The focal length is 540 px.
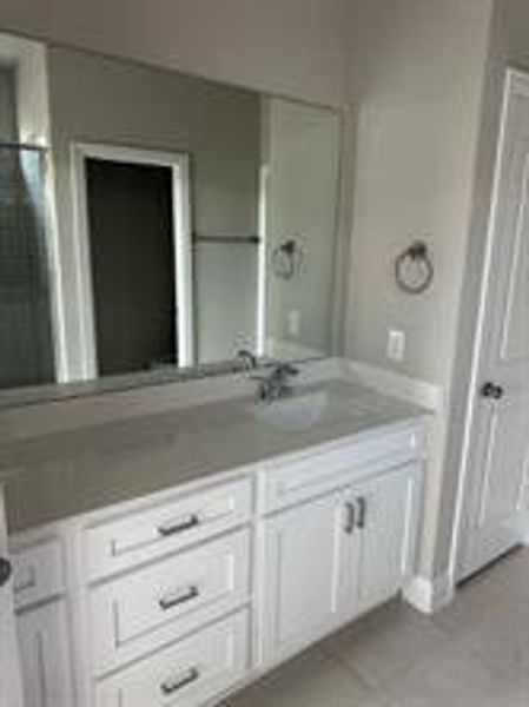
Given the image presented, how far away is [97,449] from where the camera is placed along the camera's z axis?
5.35ft

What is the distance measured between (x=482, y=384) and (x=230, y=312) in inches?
41.0

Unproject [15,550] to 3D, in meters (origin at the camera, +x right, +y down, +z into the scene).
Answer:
(-0.54, 0.43, 1.18)

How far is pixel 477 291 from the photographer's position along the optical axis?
2.03 m

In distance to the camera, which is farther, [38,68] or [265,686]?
[265,686]

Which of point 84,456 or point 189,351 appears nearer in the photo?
point 84,456

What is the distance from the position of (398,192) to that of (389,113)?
0.31m

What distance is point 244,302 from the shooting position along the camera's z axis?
221 cm

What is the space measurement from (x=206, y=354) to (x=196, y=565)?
0.84 metres

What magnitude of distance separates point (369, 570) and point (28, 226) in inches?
65.1

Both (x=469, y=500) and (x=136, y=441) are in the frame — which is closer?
(x=136, y=441)

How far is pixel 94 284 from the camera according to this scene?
1780 millimetres

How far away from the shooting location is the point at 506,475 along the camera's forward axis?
8.08ft

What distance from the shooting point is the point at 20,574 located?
120 cm

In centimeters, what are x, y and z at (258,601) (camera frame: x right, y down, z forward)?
(-2, 76, 168)

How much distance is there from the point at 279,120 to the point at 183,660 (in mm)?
1905

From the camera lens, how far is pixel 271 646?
5.76 feet

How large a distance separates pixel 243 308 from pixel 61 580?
1244 mm

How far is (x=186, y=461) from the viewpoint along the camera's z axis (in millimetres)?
1536

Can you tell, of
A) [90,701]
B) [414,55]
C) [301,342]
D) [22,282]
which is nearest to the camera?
[90,701]

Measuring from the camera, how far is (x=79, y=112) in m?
1.67

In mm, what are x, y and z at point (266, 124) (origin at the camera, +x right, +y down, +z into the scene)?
(9, -886, 2107)

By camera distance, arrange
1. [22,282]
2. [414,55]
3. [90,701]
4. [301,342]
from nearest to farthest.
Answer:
1. [90,701]
2. [22,282]
3. [414,55]
4. [301,342]
